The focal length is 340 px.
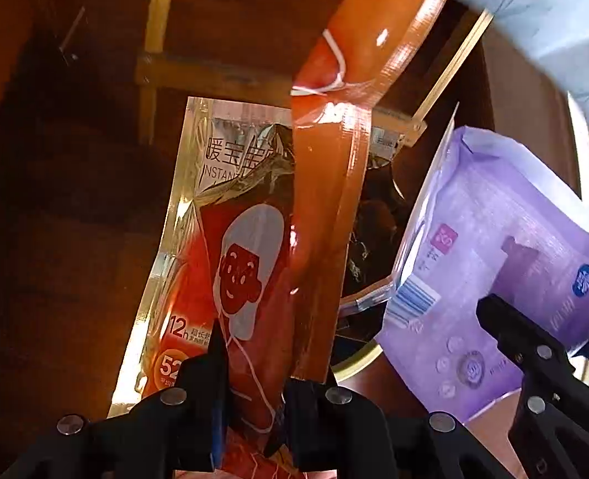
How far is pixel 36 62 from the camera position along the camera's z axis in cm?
38.8

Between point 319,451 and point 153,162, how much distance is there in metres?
0.50

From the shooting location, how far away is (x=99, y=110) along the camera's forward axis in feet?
1.46

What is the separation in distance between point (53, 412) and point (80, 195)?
359 mm

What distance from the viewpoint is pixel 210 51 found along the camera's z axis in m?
0.52

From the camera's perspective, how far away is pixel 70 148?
0.42 metres

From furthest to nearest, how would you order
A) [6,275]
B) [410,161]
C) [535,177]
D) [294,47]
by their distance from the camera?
[410,161] → [294,47] → [6,275] → [535,177]

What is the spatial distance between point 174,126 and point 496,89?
0.75 meters

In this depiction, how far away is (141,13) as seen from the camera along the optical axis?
0.47 m

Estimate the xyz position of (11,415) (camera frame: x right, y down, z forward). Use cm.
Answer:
(-45.4, 29.1, 35.3)

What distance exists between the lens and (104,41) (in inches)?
17.62

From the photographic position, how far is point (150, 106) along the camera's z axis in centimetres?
40.1

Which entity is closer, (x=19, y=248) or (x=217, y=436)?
(x=217, y=436)

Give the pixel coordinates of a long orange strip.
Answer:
(382, 30)

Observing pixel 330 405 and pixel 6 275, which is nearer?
pixel 330 405

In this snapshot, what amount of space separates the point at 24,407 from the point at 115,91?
54.4cm

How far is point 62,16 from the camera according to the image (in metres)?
0.33

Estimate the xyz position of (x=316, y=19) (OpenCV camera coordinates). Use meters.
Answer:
(0.060, -0.462, 0.610)
